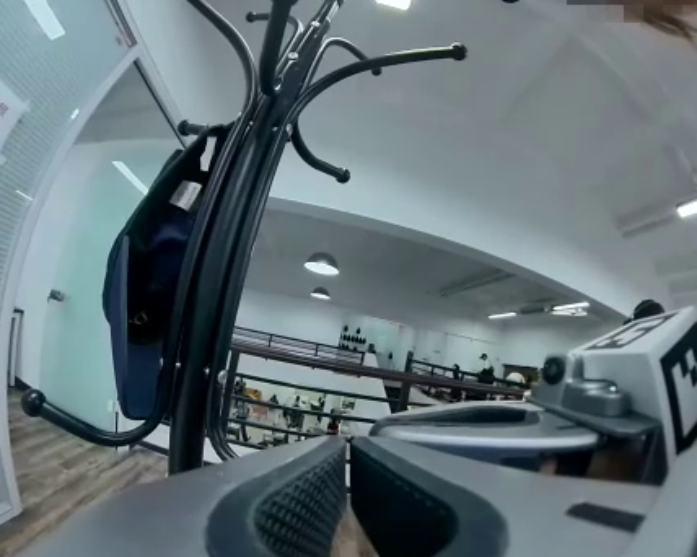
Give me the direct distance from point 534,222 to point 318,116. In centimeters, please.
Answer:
238.1 cm
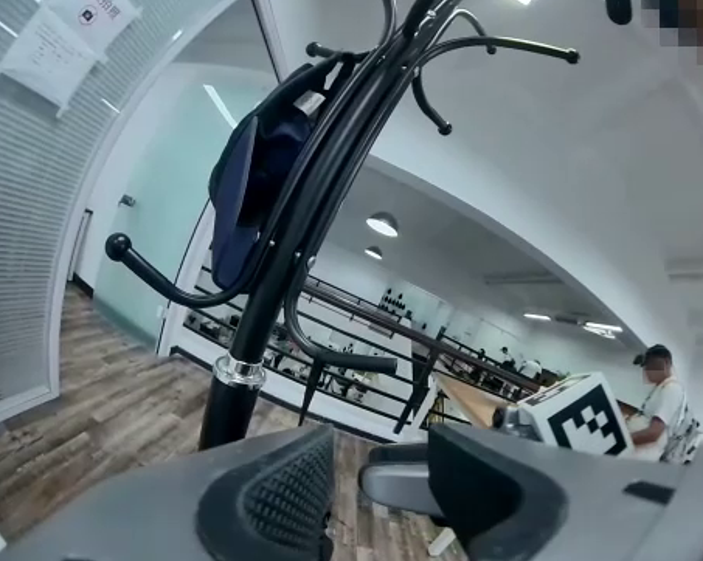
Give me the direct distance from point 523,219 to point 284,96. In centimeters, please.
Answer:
227.7 cm
